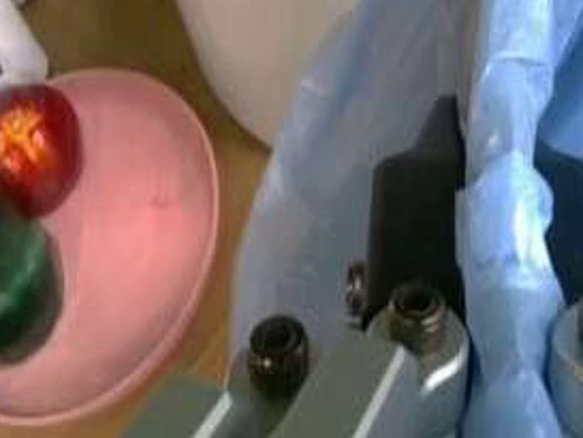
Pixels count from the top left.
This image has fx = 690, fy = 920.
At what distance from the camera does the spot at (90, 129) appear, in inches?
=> approximately 22.8in
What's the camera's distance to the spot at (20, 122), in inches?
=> approximately 20.0in
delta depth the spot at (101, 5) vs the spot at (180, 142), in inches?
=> approximately 3.3in
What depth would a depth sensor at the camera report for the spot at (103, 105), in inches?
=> approximately 22.9in
